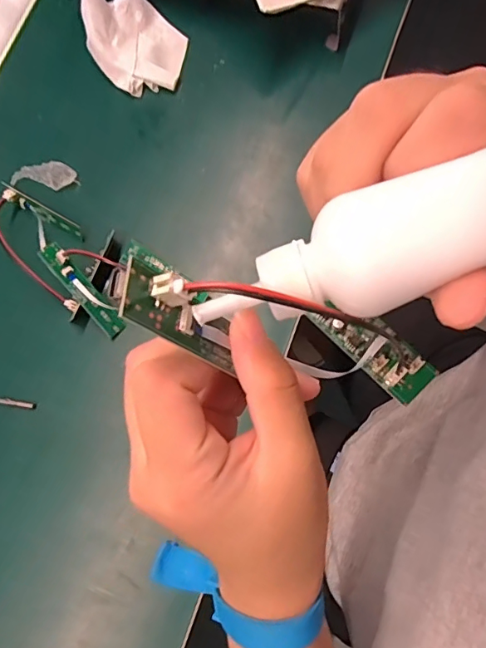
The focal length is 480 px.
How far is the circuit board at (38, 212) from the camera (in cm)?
41.5
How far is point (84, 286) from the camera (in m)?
0.380
